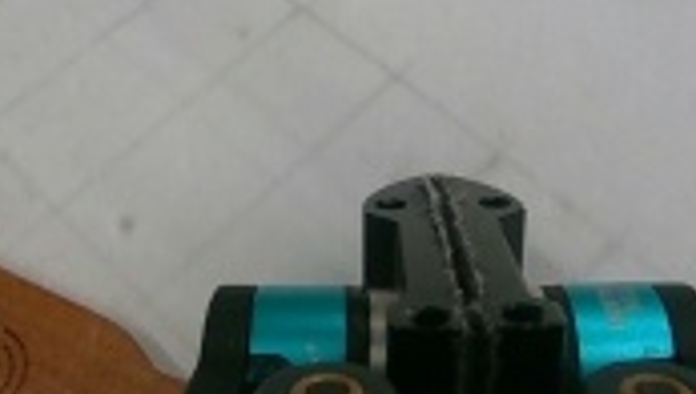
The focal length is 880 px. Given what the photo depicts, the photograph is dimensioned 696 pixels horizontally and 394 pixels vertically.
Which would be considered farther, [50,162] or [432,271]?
[50,162]

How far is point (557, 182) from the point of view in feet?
0.39

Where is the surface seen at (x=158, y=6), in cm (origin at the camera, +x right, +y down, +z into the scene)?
(-3.0, -3.0, 13.8)

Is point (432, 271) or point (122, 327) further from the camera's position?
point (122, 327)

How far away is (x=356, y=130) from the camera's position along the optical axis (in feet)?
0.41

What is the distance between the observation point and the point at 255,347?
81mm

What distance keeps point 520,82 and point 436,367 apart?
63 mm

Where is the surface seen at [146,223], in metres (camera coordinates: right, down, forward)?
(-0.027, 0.004, 0.119)

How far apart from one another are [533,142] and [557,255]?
17mm

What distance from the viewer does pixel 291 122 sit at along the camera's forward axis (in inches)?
4.94

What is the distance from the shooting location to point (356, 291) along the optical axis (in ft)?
0.28

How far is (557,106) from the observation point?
124 mm

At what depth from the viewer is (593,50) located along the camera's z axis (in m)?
0.13

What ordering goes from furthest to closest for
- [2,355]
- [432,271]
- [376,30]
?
[376,30] → [2,355] → [432,271]

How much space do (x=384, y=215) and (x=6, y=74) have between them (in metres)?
0.07

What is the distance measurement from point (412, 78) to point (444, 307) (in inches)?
2.29

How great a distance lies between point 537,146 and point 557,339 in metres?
0.05

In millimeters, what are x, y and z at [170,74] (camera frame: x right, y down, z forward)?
(-26, -18, 131)

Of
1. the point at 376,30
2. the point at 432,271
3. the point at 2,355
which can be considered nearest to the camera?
the point at 432,271

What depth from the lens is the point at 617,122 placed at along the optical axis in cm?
12.2

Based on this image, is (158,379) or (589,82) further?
(589,82)

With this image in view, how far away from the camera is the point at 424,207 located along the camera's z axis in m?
0.10

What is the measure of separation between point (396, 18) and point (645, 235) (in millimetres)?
49
